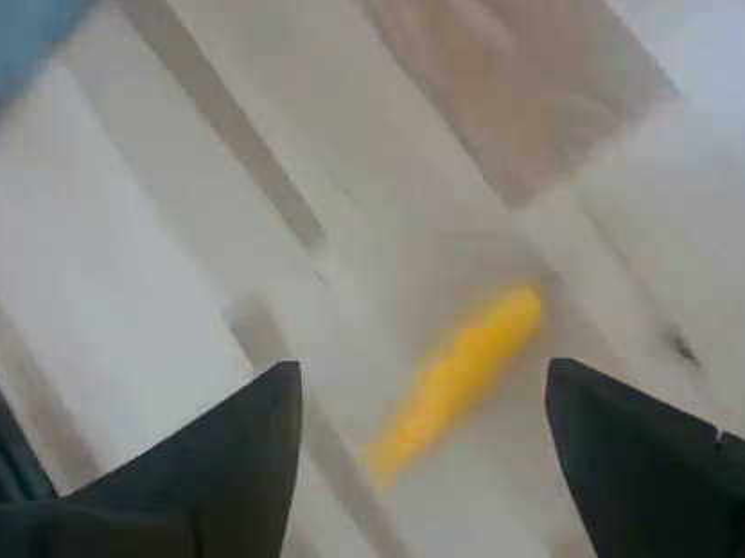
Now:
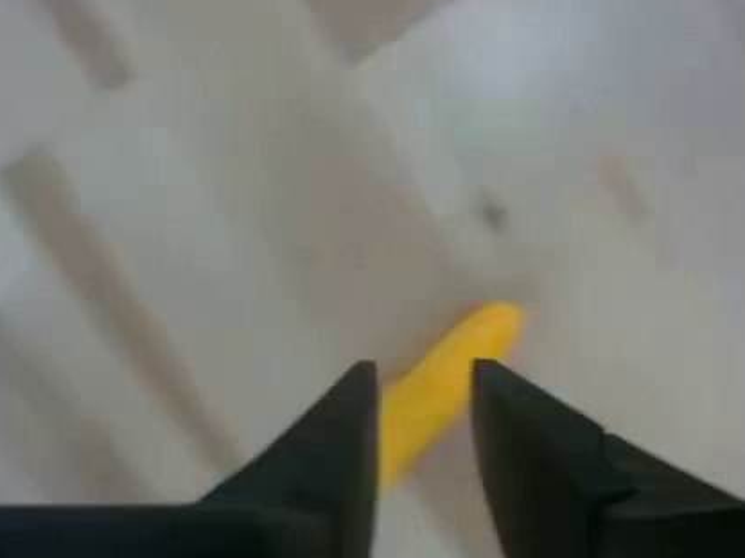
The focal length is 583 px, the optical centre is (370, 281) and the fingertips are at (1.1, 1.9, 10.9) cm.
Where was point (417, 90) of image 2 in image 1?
[583, 227]
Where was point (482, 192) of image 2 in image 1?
[661, 319]
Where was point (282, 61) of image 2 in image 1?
[451, 211]
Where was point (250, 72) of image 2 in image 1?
[423, 223]
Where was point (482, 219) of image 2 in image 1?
[670, 349]
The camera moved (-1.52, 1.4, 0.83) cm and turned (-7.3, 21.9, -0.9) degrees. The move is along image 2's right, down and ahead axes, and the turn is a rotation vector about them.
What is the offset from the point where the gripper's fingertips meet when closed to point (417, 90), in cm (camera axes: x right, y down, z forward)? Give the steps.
Same point in image 1: (583, 227)
Lens distortion: small
Corrected for the turn = (583, 227) rotated by (7.3, -21.9, 0.9) degrees = (354, 157)
Parallax in y = 157 - 90 = 67 px
Pixels from centre = 157 - 281 = -124 px
Depth = (focal length · move down - pixels from centre · move ahead) / parallax = (583 · 1.4 - (-124) · 0.83) / 67 = (816.2 - (-102.92)) / 67 = 919.12 / 67 = 13.7 cm
Right of the camera = (x - centre x) · depth / focal length = (417 - 370) · 13.7 / 583 = 1.1 cm
Down from the camera = (y - centre y) · depth / focal length = (90 - 281) · 13.7 / 583 = -4.5 cm
From the fingertips = (right, down, depth) - fingertips = (1.1, -4.5, 13.7) - (1.1, 1.9, 10.9) = (0.0, -6.4, 2.8) cm
Would closing now pinch that exact spot? no
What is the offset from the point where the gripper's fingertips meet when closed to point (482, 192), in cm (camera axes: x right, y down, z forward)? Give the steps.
Same point in image 1: (661, 319)
Lens distortion: small
Corrected for the turn = (661, 319) rotated by (7.3, -21.9, 0.9) degrees = (417, 246)
Parallax in x = 417 - 482 = -65 px
Pixels from centre = 417 - 370 = 47 px
Depth = (focal length · move right - pixels from centre · move ahead) / parallax = (583 · (-1.52) - 47 · 0.83) / (-65) = (-886.16 - 39.01) / (-65) = -925.17 / (-65) = 14.2 cm
Right of the camera = (x - centre x) · depth / focal length = (482 - 370) · 14.2 / 583 = 2.7 cm
Down from the camera = (y - centre y) · depth / focal length = (192 - 281) · 14.2 / 583 = -2.2 cm
From the fingertips = (right, down, depth) - fingertips = (2.7, -2.2, 14.2) - (1.1, 1.9, 10.9) = (1.6, -4.1, 3.3) cm
Would closing now pinch that exact spot? no
